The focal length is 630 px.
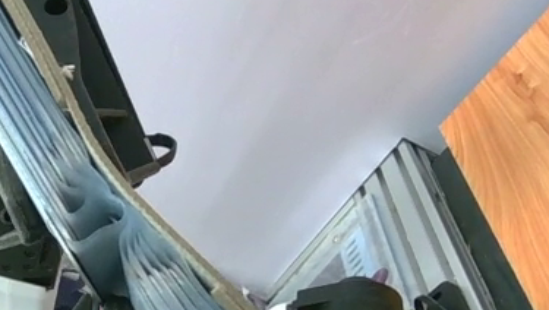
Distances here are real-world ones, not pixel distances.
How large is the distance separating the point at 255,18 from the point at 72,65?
47.3cm

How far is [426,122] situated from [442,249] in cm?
17.2

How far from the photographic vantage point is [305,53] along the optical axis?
67.8 cm

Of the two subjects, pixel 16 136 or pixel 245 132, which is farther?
pixel 245 132

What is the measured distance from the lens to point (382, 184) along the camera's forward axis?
744mm

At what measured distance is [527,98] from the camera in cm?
61.0

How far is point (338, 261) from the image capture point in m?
0.75

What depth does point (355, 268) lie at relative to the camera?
71.1 centimetres

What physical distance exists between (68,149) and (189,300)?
5.0 cm

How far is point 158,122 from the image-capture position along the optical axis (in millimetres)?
707

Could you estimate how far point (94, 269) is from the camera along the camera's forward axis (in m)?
0.13

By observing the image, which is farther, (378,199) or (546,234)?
(378,199)

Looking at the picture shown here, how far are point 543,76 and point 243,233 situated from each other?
1.208ft

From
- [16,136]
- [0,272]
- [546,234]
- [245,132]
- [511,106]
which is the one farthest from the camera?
[245,132]

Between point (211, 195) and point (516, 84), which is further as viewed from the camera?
point (211, 195)

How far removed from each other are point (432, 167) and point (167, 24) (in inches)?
12.50

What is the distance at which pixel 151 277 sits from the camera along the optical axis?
12.1 cm

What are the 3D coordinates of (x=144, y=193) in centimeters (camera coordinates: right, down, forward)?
(-15.9, 4.7, 76.1)

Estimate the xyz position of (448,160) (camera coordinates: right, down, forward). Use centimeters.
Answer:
(16.9, 0.8, 68.9)

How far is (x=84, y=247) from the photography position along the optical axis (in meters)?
0.13

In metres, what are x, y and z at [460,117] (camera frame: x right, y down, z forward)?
(0.176, -0.034, 0.680)

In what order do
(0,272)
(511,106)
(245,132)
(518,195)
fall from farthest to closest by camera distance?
(245,132)
(511,106)
(518,195)
(0,272)

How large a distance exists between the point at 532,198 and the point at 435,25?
0.679 feet
